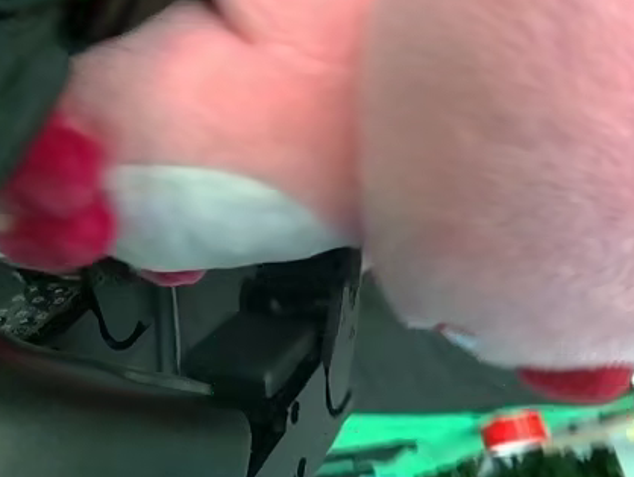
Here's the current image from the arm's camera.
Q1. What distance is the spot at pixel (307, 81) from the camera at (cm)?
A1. It's 8.7 centimetres away.

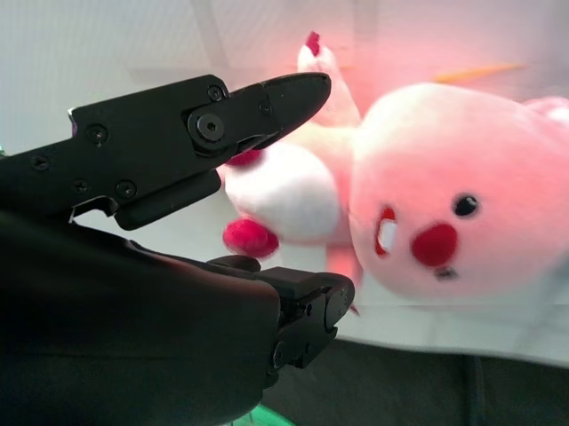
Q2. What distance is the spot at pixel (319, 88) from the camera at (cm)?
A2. It's 10.9 centimetres away.

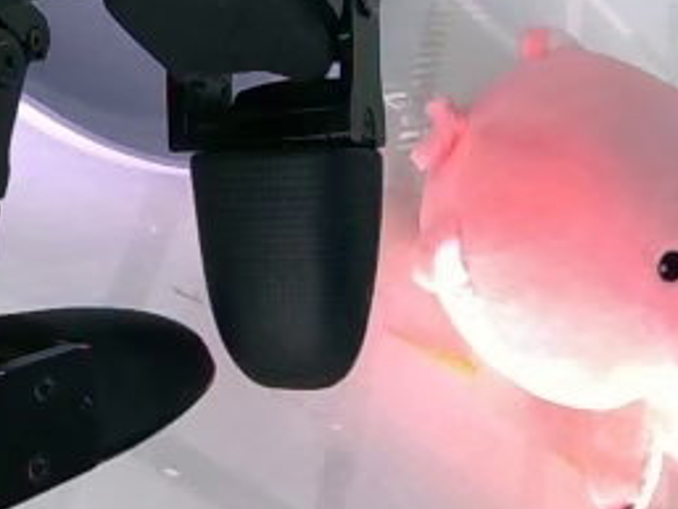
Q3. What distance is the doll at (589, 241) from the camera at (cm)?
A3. It's 32.7 centimetres away.

